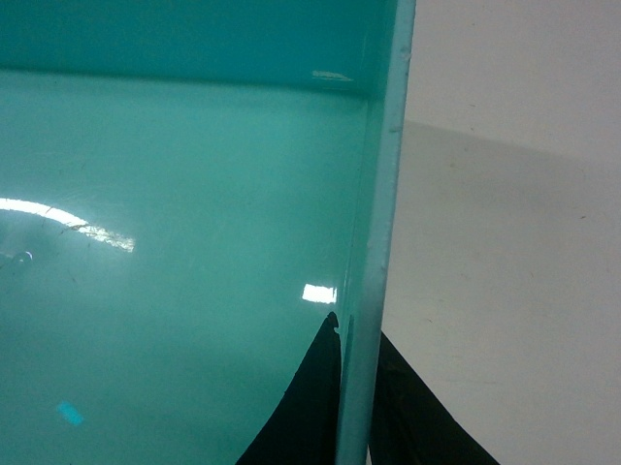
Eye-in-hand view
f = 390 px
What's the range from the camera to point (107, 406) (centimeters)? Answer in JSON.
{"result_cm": 16.7}
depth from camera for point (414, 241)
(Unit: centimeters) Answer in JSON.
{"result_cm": 18.3}
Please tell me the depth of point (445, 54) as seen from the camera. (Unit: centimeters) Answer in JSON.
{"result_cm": 21.9}
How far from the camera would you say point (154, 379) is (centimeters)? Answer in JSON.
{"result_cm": 16.6}
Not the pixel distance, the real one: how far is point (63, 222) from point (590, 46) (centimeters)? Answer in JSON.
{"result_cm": 29.0}
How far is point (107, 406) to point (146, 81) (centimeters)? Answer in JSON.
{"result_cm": 15.8}
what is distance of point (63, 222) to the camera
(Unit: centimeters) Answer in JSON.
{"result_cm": 18.8}
